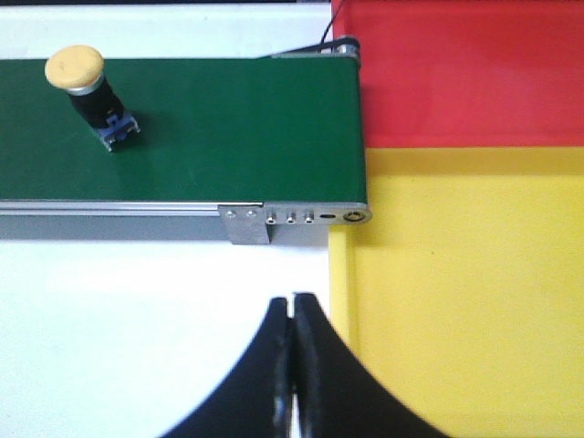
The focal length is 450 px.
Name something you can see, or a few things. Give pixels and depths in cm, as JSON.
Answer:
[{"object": "yellow tray", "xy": [465, 302], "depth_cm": 35.8}]

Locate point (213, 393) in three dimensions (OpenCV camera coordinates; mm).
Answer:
(-12, 30, 72)

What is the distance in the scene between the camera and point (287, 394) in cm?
7.6

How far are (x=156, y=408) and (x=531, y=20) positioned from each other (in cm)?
53.8

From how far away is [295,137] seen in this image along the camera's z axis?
358 millimetres

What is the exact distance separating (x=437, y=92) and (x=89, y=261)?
1.208 feet

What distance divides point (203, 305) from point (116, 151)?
141 millimetres

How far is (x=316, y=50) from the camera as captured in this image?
1.341ft

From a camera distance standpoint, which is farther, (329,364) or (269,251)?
(269,251)

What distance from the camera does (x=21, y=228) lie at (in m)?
0.407

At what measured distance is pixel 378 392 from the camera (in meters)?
0.071

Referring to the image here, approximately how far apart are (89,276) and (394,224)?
0.265m

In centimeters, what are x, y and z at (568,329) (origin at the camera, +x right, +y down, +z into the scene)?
(21.2, 9.2, 34.4)

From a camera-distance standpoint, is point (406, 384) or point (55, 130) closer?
point (406, 384)

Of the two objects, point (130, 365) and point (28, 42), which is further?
point (28, 42)

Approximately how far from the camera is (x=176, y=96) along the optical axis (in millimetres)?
382

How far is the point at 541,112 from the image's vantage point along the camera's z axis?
0.443 metres

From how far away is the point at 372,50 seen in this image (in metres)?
0.492
